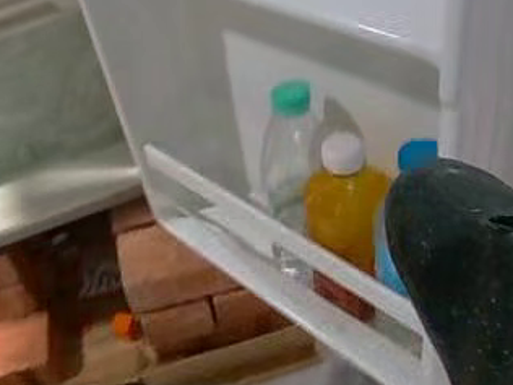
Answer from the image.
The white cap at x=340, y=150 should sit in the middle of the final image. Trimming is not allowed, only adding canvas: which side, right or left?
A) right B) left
A) right
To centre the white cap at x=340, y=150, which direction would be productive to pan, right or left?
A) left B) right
B) right
